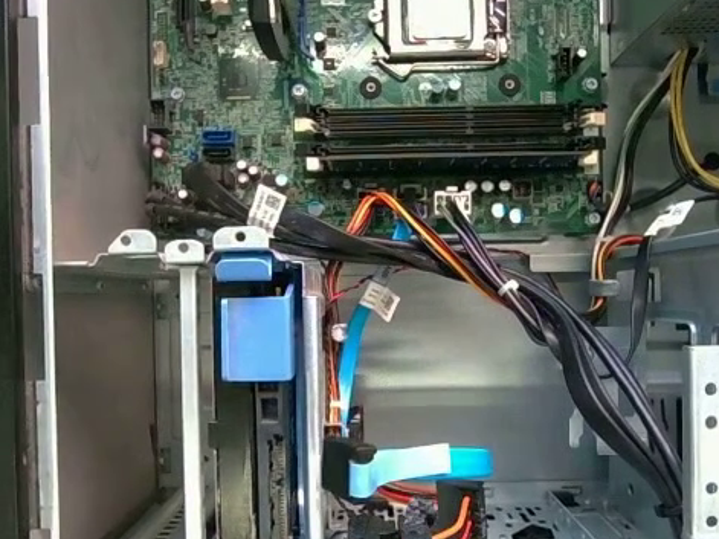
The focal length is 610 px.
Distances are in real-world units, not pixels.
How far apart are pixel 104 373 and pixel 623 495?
0.266 meters

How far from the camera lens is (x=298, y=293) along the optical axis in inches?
7.91

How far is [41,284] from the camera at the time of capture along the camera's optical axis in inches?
7.01

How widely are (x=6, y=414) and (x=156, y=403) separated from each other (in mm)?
170

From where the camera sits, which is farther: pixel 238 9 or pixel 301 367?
pixel 238 9

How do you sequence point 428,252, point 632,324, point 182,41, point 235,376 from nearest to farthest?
point 235,376, point 632,324, point 428,252, point 182,41

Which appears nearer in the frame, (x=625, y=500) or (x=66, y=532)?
(x=66, y=532)

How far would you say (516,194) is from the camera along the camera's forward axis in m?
0.325

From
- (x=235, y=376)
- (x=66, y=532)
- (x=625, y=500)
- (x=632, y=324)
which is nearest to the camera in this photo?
(x=235, y=376)

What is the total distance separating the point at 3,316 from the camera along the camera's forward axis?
171mm

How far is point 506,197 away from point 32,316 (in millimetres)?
238

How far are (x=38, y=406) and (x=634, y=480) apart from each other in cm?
27.3

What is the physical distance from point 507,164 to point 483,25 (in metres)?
0.077

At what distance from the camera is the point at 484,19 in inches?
13.04

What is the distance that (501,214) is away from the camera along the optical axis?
0.324 metres

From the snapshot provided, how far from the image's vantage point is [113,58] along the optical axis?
0.942 feet

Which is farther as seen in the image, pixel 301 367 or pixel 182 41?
pixel 182 41

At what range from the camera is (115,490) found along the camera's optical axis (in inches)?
10.33

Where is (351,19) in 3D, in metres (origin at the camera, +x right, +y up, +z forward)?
(-0.004, 0.136, 0.336)

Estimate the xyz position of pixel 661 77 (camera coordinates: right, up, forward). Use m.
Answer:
(0.160, 0.102, 0.325)

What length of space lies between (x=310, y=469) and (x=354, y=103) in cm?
20.7

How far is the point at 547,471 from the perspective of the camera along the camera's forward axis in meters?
0.341

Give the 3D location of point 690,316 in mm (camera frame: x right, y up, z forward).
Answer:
(134, -19, 243)
